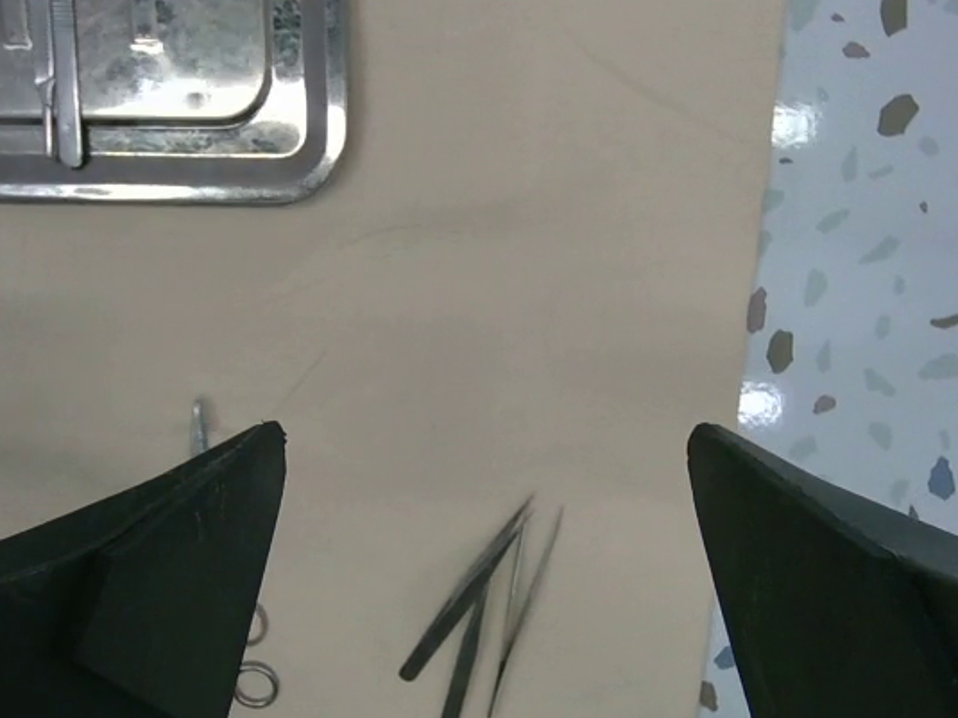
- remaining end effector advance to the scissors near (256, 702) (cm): 1.8
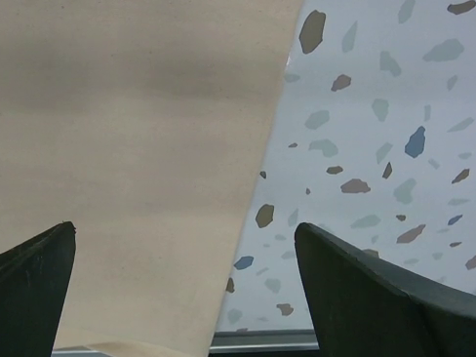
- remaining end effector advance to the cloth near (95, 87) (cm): 8.1
